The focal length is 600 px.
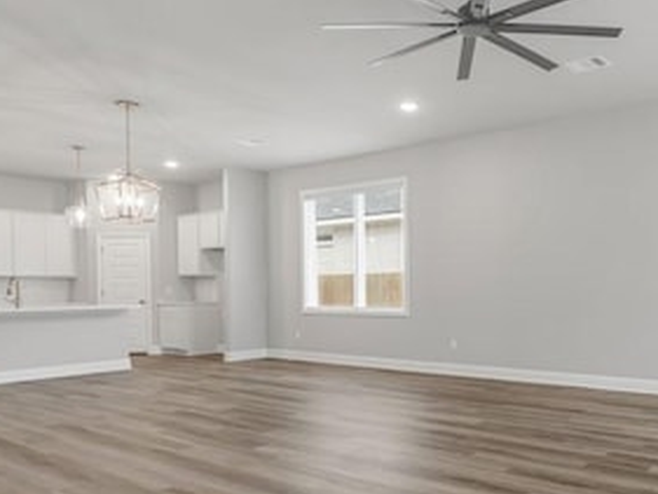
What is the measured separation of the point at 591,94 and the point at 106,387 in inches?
234

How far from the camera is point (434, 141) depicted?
7.55 m

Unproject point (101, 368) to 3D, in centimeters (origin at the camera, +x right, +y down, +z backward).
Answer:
(-283, 165, -861)

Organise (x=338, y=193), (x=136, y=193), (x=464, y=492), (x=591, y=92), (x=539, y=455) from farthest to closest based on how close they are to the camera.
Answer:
1. (x=338, y=193)
2. (x=136, y=193)
3. (x=591, y=92)
4. (x=539, y=455)
5. (x=464, y=492)

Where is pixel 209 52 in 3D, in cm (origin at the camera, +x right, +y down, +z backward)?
(-82, -145, -501)

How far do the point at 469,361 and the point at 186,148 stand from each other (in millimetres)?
4573

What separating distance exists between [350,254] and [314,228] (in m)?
0.83

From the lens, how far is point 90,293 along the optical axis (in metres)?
10.8

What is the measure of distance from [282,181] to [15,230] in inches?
157

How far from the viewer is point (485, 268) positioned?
689cm

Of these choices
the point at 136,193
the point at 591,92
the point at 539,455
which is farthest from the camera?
the point at 136,193

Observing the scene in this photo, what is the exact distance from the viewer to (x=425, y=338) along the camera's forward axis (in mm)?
7545

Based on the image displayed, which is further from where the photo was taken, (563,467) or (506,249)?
(506,249)

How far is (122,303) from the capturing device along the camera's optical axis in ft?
36.0

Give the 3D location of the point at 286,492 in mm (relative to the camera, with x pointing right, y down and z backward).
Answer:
(-187, 1270, -3108)

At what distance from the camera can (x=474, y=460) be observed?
347 cm

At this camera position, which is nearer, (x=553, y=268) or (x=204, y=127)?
(x=553, y=268)

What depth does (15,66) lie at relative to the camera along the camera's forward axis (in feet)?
18.2

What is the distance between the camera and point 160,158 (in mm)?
9184

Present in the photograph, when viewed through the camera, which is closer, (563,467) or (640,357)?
(563,467)

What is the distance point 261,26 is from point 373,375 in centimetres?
428

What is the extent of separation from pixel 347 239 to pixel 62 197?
200 inches

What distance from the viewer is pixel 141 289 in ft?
36.2
